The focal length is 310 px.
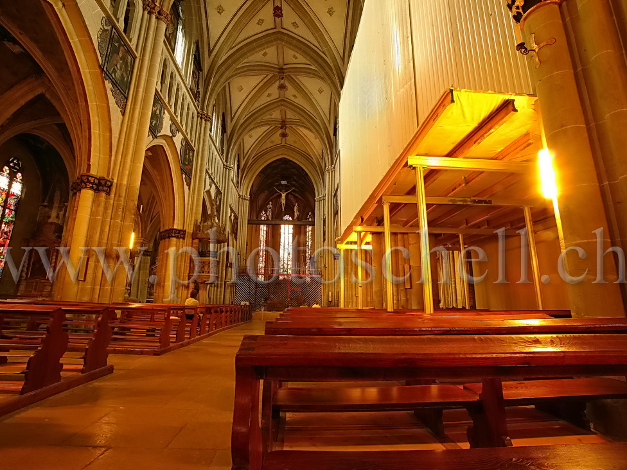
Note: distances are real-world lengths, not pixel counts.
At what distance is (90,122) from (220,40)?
8.93 meters

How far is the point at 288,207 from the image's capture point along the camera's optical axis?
30887mm

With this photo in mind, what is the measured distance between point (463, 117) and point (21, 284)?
49.3 feet

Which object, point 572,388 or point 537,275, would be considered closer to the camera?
point 572,388

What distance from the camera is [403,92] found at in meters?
4.08

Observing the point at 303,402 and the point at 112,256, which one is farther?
the point at 112,256

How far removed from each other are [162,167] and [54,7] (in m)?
5.74

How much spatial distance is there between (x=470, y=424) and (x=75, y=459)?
6.53 feet

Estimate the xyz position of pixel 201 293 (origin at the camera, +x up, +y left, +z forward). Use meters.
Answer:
(-2.19, 4.20, 11.61)

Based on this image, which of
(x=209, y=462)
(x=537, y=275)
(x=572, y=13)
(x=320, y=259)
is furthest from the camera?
(x=320, y=259)

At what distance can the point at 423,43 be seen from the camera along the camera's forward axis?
3.83 meters

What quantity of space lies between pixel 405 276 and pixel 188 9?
40.3ft

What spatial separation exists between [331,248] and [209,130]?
8.49m

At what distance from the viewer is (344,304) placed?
9435 mm

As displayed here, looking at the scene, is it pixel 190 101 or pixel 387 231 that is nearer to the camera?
pixel 387 231

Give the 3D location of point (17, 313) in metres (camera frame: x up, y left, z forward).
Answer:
(-0.63, 2.37, 2.44)

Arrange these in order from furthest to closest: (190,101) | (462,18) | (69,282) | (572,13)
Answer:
(190,101) > (69,282) > (462,18) > (572,13)

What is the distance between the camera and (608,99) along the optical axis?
2161mm

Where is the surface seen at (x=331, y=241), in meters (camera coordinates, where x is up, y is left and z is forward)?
(-0.33, -0.95, 17.43)

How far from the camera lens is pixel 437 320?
1.95 m

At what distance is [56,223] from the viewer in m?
12.0

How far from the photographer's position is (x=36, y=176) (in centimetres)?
1198

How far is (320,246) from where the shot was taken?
2093cm
